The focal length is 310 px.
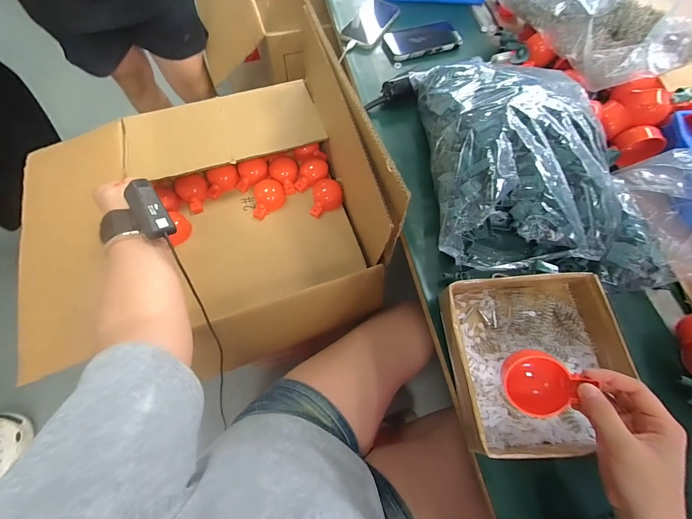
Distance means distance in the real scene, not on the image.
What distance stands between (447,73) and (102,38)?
2.645 ft

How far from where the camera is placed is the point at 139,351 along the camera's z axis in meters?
0.258

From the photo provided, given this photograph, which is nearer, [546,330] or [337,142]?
[546,330]

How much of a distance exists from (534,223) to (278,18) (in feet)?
3.491

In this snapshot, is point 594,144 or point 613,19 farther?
point 613,19

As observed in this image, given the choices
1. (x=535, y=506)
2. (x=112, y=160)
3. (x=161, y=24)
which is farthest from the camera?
(x=161, y=24)

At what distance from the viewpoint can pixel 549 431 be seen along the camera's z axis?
0.339 metres

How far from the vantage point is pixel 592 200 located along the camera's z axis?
1.343ft

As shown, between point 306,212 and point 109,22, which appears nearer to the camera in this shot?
point 306,212

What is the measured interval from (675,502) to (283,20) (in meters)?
1.321

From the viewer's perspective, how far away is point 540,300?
0.399m

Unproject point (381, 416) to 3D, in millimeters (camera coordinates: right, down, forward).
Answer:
(63, 282, 557)

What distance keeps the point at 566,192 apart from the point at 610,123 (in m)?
0.223

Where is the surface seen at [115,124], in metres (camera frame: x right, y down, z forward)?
(-0.469, -0.275, 0.632)

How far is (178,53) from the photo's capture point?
0.821 meters

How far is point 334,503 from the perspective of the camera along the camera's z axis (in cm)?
26.1

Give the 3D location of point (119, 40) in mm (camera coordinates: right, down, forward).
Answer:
(-556, -536, 760)

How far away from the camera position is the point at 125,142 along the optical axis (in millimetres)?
614

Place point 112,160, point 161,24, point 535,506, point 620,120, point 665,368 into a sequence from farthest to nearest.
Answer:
point 161,24
point 112,160
point 620,120
point 665,368
point 535,506

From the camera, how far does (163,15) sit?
75.8 centimetres

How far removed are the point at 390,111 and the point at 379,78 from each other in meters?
0.090

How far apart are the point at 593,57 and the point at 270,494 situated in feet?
2.327

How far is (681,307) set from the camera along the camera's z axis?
1.374 ft
